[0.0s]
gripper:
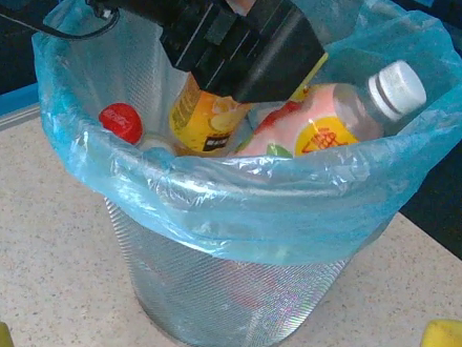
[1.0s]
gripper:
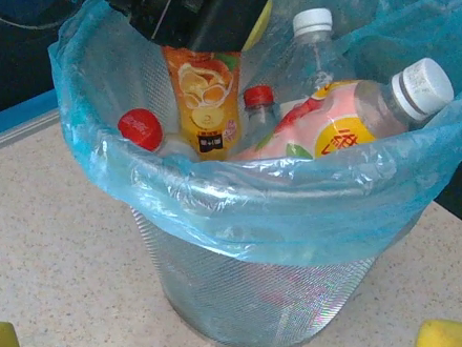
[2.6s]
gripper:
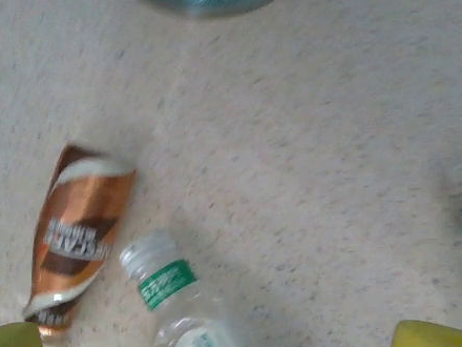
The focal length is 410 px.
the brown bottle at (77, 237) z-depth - 28 cm.
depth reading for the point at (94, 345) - 31 cm.
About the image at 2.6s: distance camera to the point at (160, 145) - 35 cm.
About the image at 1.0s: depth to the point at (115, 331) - 42 cm.
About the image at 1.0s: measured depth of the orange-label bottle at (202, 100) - 31 cm.
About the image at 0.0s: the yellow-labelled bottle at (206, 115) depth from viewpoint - 30 cm.
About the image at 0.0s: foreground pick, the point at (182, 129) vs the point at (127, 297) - The point at (182, 129).
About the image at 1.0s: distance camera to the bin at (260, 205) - 19 cm.
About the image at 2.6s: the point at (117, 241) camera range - 33 cm.
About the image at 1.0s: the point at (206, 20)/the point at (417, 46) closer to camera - The point at (206, 20).
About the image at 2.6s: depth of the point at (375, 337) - 29 cm.
